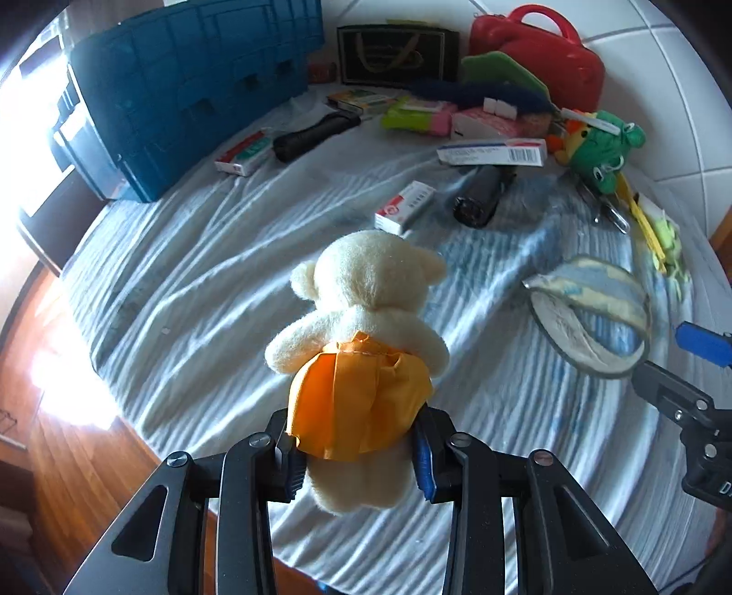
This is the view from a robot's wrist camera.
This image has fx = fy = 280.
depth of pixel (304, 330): 101 mm.
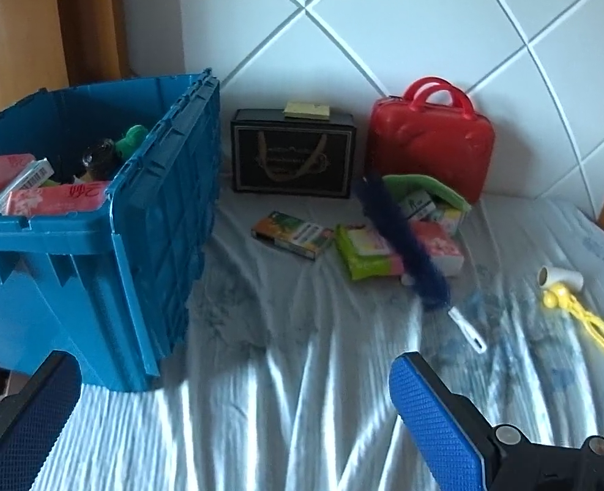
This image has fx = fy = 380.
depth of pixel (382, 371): 505 mm.
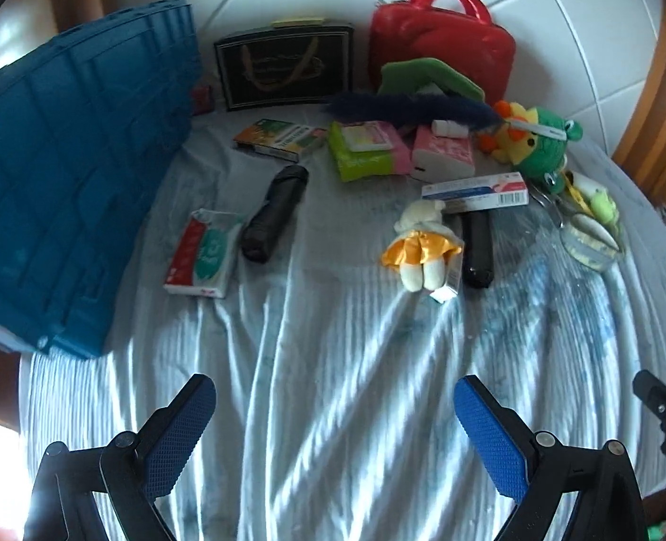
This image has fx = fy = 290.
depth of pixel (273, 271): 304 mm.
